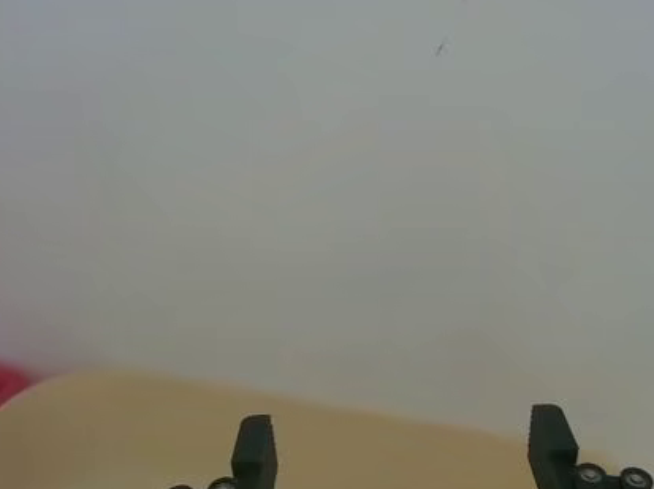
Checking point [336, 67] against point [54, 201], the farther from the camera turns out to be point [54, 201].
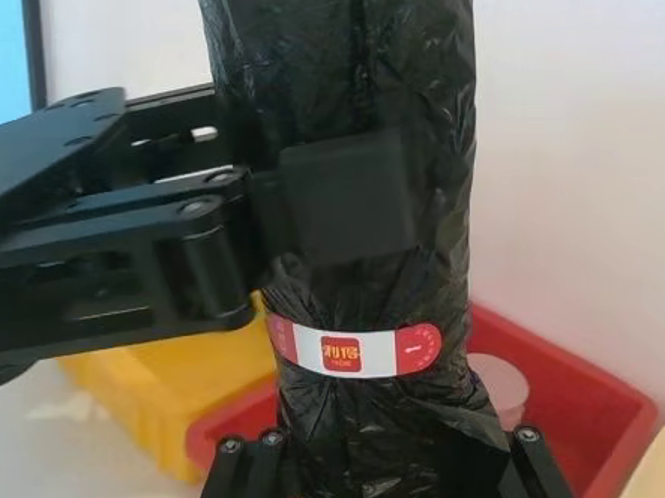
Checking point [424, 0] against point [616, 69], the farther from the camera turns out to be point [616, 69].
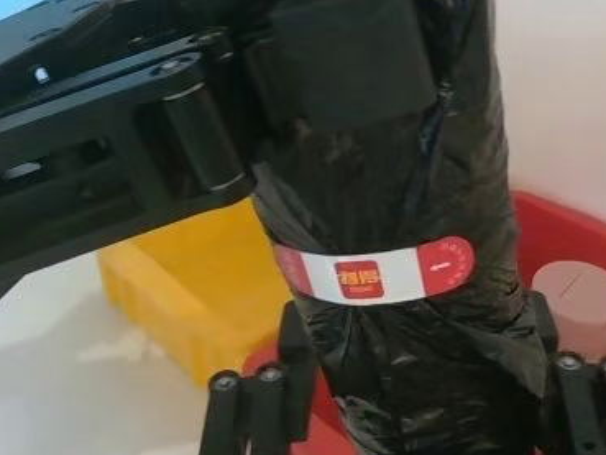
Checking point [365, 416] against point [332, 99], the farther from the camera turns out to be point [365, 416].
